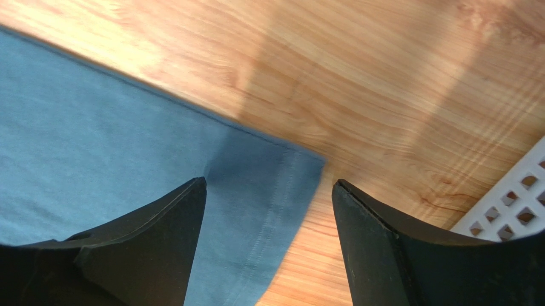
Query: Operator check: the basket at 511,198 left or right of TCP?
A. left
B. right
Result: B
